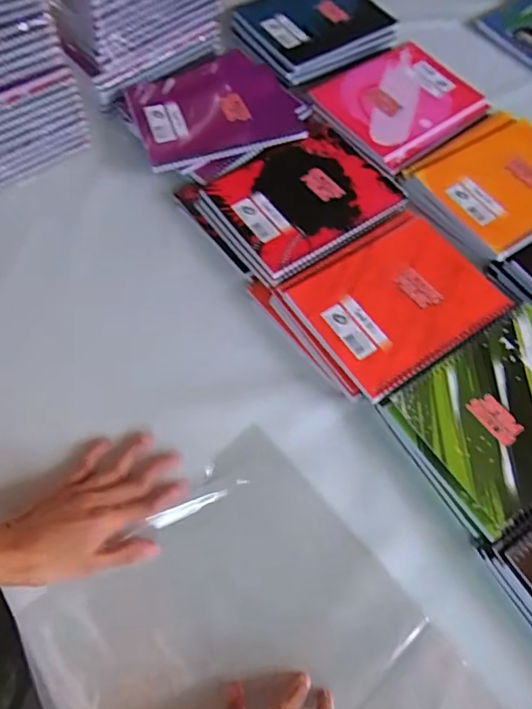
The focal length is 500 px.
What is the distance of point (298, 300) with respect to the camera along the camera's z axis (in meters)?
0.536

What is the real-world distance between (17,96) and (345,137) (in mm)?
386

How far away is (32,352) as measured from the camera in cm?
83.0

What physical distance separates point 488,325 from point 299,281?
20.6 centimetres

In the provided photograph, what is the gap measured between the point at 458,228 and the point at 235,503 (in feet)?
1.341

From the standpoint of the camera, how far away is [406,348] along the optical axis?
516 millimetres

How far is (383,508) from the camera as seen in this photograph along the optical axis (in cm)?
47.8

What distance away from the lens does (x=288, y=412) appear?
52.6 centimetres

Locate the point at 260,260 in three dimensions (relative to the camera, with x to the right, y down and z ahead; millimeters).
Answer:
(-6, -104, 558)

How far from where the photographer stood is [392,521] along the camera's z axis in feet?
1.548

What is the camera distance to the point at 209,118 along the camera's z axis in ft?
2.613

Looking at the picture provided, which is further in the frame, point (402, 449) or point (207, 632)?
point (402, 449)

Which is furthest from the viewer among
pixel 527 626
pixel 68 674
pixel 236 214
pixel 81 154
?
pixel 81 154

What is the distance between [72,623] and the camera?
0.415 m

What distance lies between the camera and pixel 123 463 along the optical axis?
469mm

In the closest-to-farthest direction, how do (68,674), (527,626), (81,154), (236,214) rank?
(68,674)
(527,626)
(236,214)
(81,154)

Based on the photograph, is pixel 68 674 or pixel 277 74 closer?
pixel 68 674

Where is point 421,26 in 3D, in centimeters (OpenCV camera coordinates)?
(24.7, -52.2, 80.3)

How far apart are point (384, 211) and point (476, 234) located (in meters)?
0.112

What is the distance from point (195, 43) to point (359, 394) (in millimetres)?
554

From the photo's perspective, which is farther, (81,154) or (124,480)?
(81,154)

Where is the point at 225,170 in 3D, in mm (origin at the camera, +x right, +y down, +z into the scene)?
(-50, -230, 628)

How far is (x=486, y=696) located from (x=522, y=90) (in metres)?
0.827
